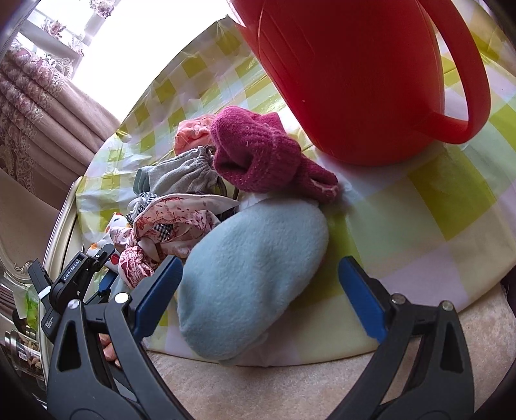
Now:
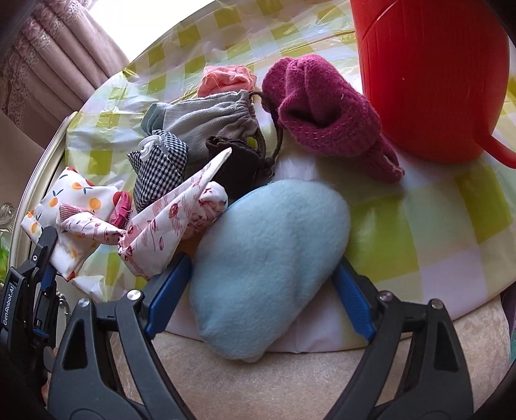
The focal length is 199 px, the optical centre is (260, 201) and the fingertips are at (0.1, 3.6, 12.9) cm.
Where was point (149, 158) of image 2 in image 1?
[138, 217]
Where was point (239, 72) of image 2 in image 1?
[202, 125]
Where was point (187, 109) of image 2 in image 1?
[165, 170]
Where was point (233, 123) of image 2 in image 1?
[197, 178]
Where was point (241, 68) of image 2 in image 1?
[204, 120]
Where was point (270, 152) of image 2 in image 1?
[230, 196]
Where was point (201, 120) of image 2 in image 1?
[174, 180]
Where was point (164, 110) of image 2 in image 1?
[148, 173]
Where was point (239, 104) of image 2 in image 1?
[199, 160]
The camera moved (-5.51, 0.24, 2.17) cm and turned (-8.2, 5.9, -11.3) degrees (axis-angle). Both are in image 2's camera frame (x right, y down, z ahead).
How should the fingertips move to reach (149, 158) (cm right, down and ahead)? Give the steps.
Match in image 1: (138, 217)
Lens distortion: too large to triangulate
Depth by eye ≈ 14.4 cm
Right of the camera ≈ -9.2 cm
Down from the camera ≈ -3.6 cm
Offset = (right, down, depth) − fingertips = (-9.2, -3.6, 14.4) − (0.1, 3.6, 12.9) = (-9.3, -7.2, 1.5) cm
Is that point where the fingertips would close? no
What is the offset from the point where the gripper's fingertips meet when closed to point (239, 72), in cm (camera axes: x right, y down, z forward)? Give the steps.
Match in image 1: (202, 125)
Lens distortion: significant, but it mostly cancels in the depth
With the camera's turn undone = (202, 125) rotated by (8.2, -5.9, 11.3) degrees = (195, 74)
Disparity in x = 195 − 239 = -44 px
Pixels from centre = 195 − 260 = -65 px
Depth = (focal length × move right − pixels from centre × move ahead) ÷ disparity = (199 × (-5.51) − (-65) × 2.17) ÷ (-44) = (-1096.49 − (-141.05)) ÷ (-44) = -955.44 ÷ (-44) = 21.7 cm
Right of the camera ≈ -2.8 cm
Down from the camera ≈ -16.6 cm
Offset = (right, down, depth) − fingertips = (-2.8, -16.6, 21.7) − (0.1, 3.6, 12.9) = (-2.9, -20.2, 8.8) cm
Is that point where the fingertips would close? no
